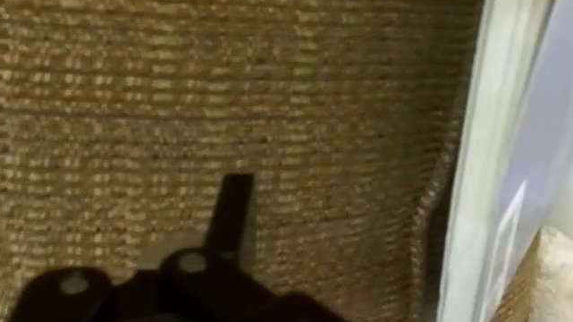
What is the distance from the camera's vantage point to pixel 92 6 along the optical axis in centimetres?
16.2

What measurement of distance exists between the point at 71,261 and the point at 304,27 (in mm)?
93

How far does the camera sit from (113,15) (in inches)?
6.38

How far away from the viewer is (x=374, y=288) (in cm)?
21.4

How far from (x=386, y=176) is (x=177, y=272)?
0.316 feet

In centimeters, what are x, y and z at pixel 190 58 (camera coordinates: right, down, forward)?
(-2.4, -2.6, 16.7)

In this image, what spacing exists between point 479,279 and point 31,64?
4.95 inches

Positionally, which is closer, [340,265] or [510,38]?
[510,38]

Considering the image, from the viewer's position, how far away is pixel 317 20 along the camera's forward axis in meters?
0.169

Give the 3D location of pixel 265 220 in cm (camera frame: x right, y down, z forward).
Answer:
(-0.6, 1.7, 18.8)

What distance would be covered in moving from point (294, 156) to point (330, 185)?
1.5 centimetres

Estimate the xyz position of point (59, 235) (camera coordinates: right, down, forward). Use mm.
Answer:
(-63, 21, 185)

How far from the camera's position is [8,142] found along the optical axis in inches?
6.91

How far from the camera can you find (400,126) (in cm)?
19.1

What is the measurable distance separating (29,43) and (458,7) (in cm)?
11.7

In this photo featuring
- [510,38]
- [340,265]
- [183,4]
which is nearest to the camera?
[510,38]

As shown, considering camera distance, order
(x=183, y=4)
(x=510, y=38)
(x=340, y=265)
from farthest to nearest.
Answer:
(x=340, y=265)
(x=183, y=4)
(x=510, y=38)

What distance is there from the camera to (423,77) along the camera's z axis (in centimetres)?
18.8

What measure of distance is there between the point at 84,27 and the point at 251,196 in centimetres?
6.2

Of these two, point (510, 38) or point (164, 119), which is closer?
point (510, 38)

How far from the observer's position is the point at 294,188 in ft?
0.610

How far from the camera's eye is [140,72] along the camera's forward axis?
0.168 metres

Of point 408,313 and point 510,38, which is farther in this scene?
point 408,313
